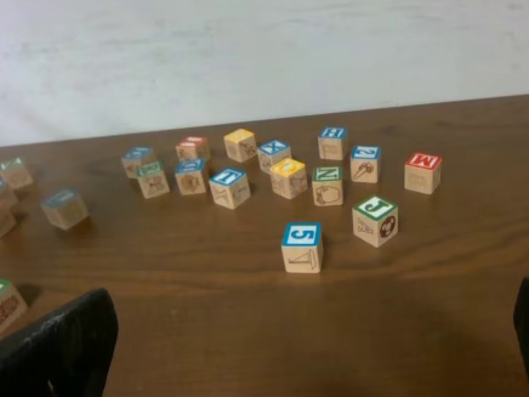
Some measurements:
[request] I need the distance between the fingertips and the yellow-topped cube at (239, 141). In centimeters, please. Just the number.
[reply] 41.8
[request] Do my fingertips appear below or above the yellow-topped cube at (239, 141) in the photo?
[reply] below
